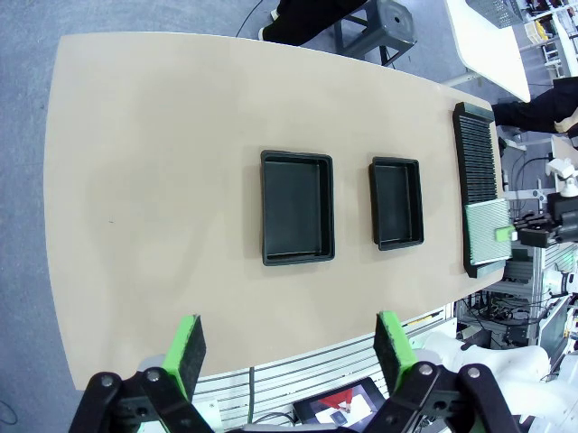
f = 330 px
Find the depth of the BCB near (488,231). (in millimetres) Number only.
512

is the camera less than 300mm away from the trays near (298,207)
no

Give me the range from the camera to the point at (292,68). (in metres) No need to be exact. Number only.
0.58

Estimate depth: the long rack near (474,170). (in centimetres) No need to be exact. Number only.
80

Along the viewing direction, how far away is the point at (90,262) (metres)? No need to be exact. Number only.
0.43

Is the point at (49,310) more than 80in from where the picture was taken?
no

